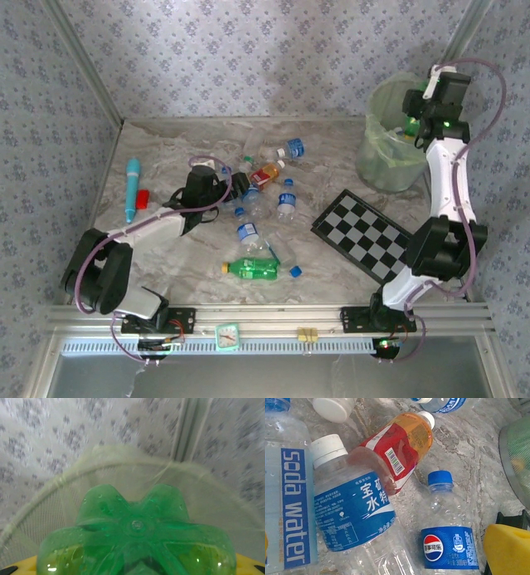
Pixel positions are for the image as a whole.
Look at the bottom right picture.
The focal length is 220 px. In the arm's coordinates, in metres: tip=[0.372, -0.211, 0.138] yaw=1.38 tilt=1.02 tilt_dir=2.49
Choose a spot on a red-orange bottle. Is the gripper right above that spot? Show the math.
Red-orange bottle: pixel (398, 447)
Spot straight below the gripper: (317, 542)
Offset right in the image ≈ 0.070 m
Offset up in the image ≈ 0.086 m
Image right, in the arm's axes = (cos(yaw), sin(yaw)) = (cos(1.38), sin(1.38)) = (0.190, 0.982)
Image up, in the arm's axes = (-sin(yaw), cos(yaw)) = (-0.982, 0.190)
Move = offset right × image right + offset up × image up = 0.070 × (0.190, 0.982) + 0.086 × (-0.982, 0.190) = (-0.071, 0.085) m
Target = tip + move = (0.372, -0.211) + (-0.071, 0.085) = (0.301, -0.126) m
Distance to move = √((-0.071)² + 0.085²) = 0.111 m
Lined up (within 0.02 m)? 0.111 ≥ 0.02, so no
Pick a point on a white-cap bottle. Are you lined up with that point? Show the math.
White-cap bottle: pixel (351, 511)
Spot straight below the gripper: (317, 542)
Offset right in the image ≈ 0.022 m
Offset up in the image ≈ 0.022 m
Image right, in the arm's axes = (cos(yaw), sin(yaw)) = (cos(1.38), sin(1.38)) = (0.190, 0.982)
Image up, in the arm's axes = (-sin(yaw), cos(yaw)) = (-0.982, 0.190)
Move = offset right × image right + offset up × image up = 0.022 × (0.190, 0.982) + 0.022 × (-0.982, 0.190) = (-0.017, 0.026) m
Target = tip + move = (0.372, -0.211) + (-0.017, 0.026) = (0.355, -0.185) m
Distance to move = √((-0.017)² + 0.026²) = 0.031 m
Lined up (within 0.02 m)? 0.031 ≥ 0.02, so no
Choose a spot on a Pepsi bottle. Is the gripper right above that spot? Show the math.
Pepsi bottle: pixel (448, 544)
Spot straight below the gripper: (317, 542)
Offset right in the image ≈ 0.144 m
Offset up in the image ≈ 0.001 m
Image right, in the arm's axes = (cos(yaw), sin(yaw)) = (cos(1.38), sin(1.38)) = (0.190, 0.982)
Image up, in the arm's axes = (-sin(yaw), cos(yaw)) = (-0.982, 0.190)
Move = offset right × image right + offset up × image up = 0.144 × (0.190, 0.982) + 0.001 × (-0.982, 0.190) = (0.026, 0.142) m
Target = tip + move = (0.372, -0.211) + (0.026, 0.142) = (0.398, -0.069) m
Distance to move = √(0.026² + 0.142²) = 0.144 m
Lined up (within 0.02 m)? 0.144 ≥ 0.02, so no
